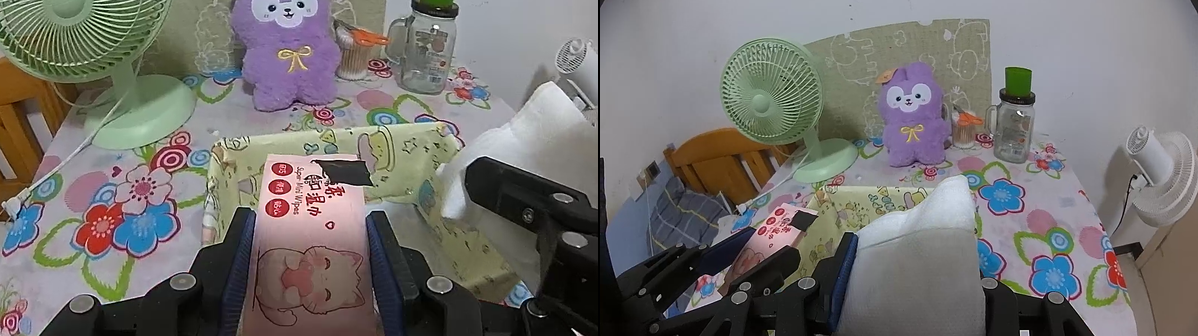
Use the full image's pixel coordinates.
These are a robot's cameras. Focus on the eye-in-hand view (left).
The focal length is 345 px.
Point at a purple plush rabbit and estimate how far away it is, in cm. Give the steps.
Position in the image: (283, 33)
Opposite edges: (241, 43), (332, 24)
Size in pixels = sqrt((332 - 241)^2 + (43 - 24)^2) = 93 px
Physical size: about 12.8 cm
Depth = focal length * physical size / size in pixels = 345 * 12.8 / 93 = 47.5 cm
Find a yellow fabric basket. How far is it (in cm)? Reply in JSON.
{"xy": [416, 151], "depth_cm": 28.9}
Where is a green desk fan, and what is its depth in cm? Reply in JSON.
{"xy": [79, 0], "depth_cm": 24.7}
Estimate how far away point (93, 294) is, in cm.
23.7
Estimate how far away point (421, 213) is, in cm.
30.6
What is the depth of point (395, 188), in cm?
30.8
